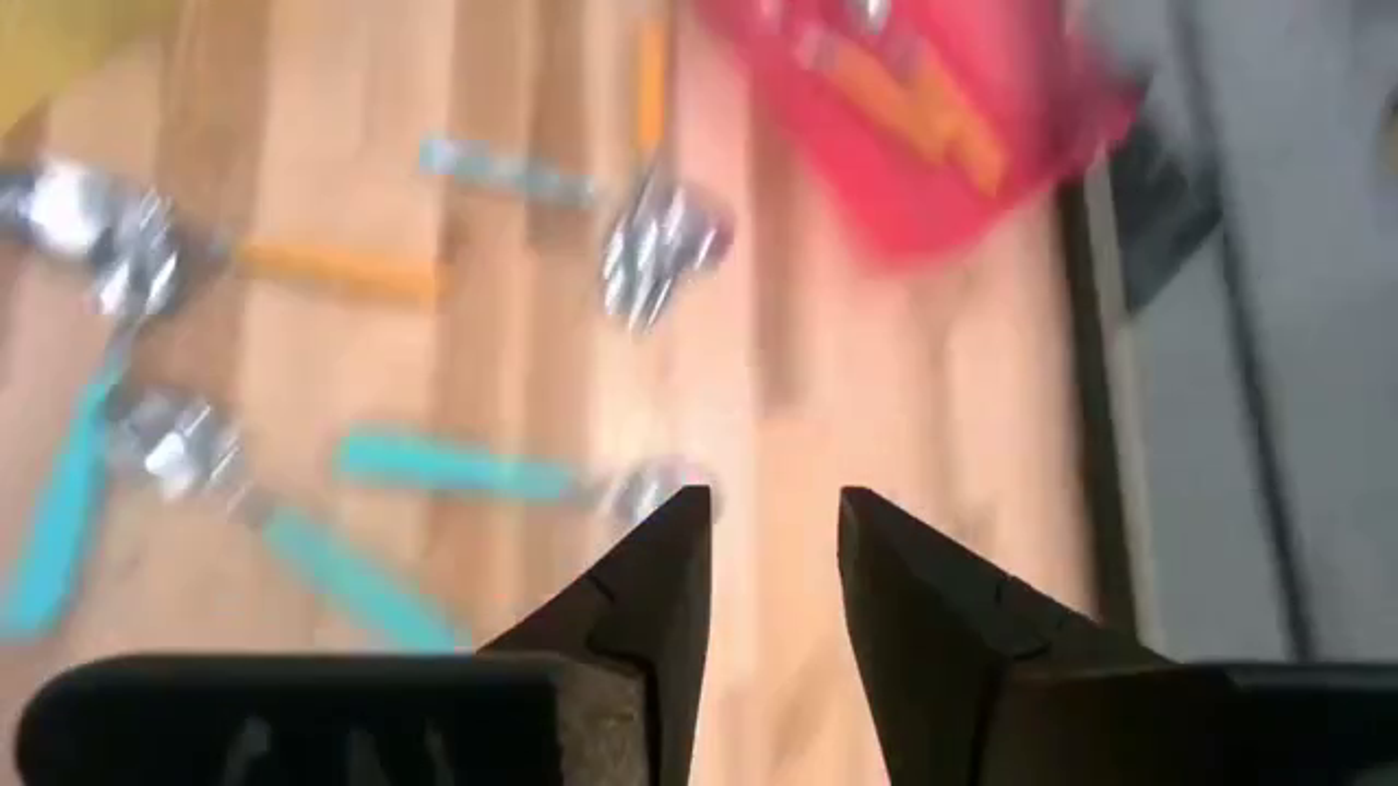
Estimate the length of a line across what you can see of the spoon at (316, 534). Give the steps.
Physical size: about 18.2 cm
Edge pixels: (112, 402), (455, 624)
Size in the image = sqrt((455 - 112)^2 + (624 - 402)^2) = 409 px
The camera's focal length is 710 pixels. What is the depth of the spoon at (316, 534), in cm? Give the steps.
Depth = focal length * physical size / size in the image = 710 * 18.2 / 409 = 31.6 cm
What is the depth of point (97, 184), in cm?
33.1
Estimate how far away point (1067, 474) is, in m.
0.461
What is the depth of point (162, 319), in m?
0.327
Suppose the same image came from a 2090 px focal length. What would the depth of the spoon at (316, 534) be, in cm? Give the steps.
Depth = focal length * physical size / size in the image = 2090 * 18.2 / 409 = 93.0 cm
